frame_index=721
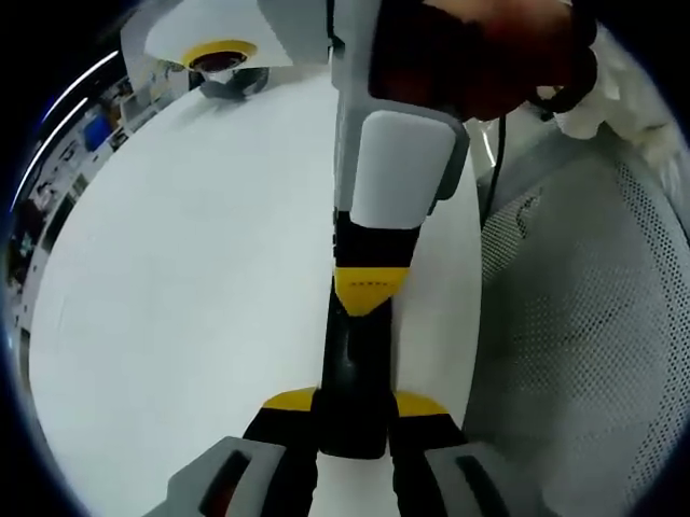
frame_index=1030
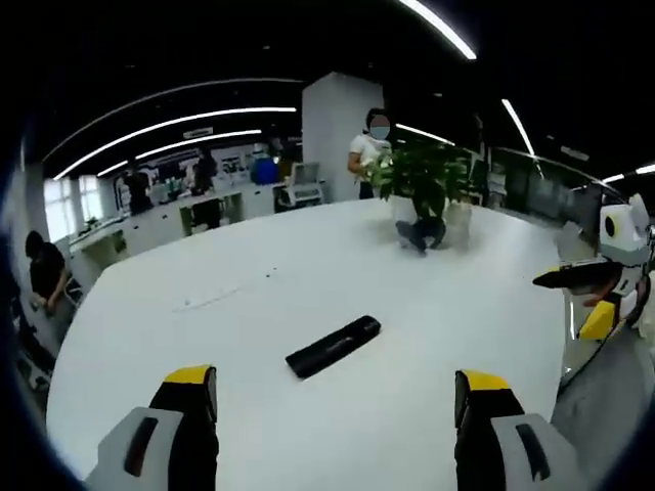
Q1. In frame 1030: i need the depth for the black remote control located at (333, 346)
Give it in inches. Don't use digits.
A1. eleven inches

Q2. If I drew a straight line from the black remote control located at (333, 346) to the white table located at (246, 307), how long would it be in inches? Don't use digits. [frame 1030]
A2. eight inches

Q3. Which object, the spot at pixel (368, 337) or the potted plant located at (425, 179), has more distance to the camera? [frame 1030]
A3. the potted plant located at (425, 179)

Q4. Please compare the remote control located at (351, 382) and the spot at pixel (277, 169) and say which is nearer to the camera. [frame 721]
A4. the remote control located at (351, 382)

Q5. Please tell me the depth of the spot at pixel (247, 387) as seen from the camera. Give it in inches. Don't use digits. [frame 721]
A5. five inches

